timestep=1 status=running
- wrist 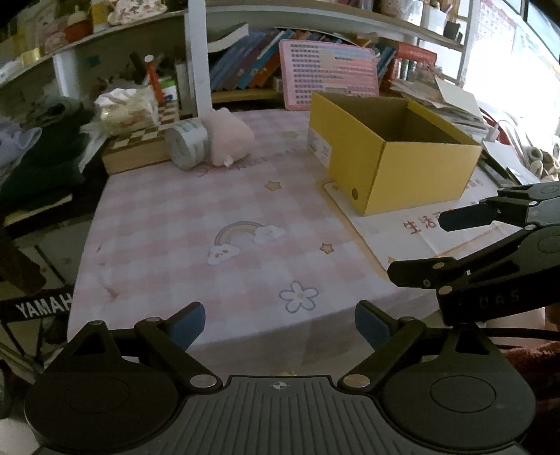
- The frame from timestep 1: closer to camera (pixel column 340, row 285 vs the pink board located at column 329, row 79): Pixel column 340, row 285.
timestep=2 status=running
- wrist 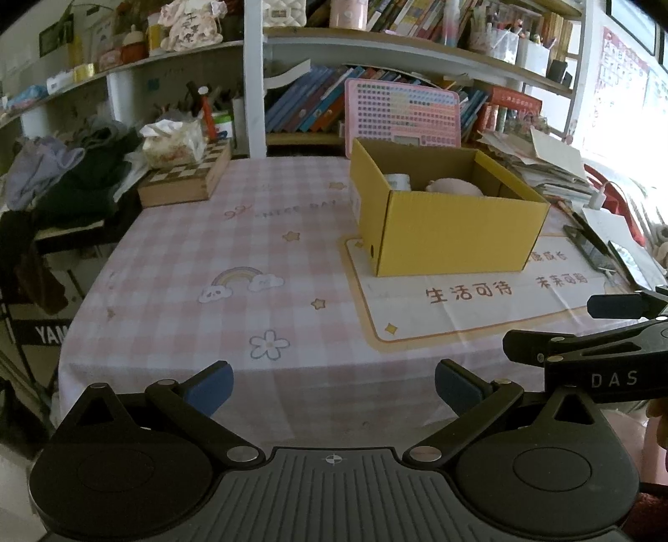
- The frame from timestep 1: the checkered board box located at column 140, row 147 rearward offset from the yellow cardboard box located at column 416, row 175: 0.084 m.
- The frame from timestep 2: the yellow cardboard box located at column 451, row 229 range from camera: 0.350 m.
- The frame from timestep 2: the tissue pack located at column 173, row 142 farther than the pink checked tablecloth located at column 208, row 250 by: 0.090 m.
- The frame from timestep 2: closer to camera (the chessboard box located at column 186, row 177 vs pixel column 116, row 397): Pixel column 116, row 397.
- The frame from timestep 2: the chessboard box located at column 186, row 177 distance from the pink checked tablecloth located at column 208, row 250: 0.198 m.
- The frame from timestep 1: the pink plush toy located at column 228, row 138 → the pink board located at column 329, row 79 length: 0.447 m.
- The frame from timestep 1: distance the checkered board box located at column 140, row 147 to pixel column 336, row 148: 0.348 m.
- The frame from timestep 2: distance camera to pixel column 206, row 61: 0.728 m.
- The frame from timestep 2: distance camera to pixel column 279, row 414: 0.308 m.
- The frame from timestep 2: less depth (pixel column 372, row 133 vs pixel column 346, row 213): Pixel column 346, row 213.
